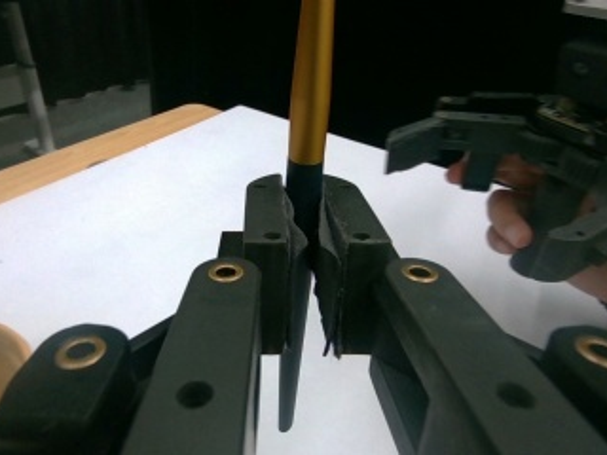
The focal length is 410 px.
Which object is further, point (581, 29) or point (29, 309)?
point (29, 309)

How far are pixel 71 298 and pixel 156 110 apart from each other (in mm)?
1315

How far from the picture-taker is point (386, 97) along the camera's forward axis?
93.2cm

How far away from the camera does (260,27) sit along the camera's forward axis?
1121 mm

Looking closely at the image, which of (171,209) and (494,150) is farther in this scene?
(171,209)

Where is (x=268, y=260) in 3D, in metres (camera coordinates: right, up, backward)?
(-0.007, -0.007, -0.083)

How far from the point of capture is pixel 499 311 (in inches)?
13.24

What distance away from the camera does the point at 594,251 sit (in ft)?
0.55

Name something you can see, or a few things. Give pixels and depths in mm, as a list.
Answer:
- slim pen [310,105]: 97 mm

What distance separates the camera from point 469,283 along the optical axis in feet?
1.19

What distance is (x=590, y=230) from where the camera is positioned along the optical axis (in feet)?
0.55

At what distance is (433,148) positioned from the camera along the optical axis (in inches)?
9.78

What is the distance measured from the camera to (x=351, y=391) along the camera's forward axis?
259 mm

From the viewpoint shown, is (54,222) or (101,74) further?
(101,74)

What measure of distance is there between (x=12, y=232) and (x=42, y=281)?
0.07m

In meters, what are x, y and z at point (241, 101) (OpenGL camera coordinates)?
(-0.193, 0.391, -1.259)

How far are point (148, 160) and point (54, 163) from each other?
0.383 ft

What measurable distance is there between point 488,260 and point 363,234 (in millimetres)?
344
